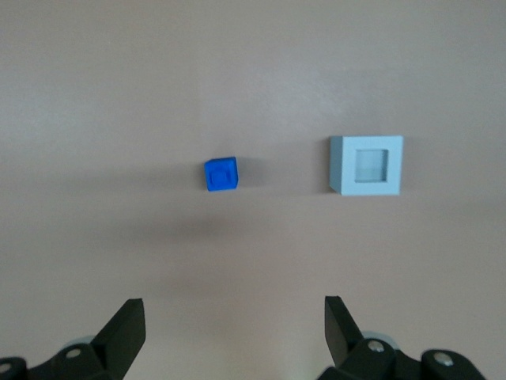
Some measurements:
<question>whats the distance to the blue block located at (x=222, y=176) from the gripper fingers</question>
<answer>329 millimetres</answer>
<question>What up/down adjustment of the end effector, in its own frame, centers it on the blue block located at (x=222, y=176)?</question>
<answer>34 millimetres up</answer>
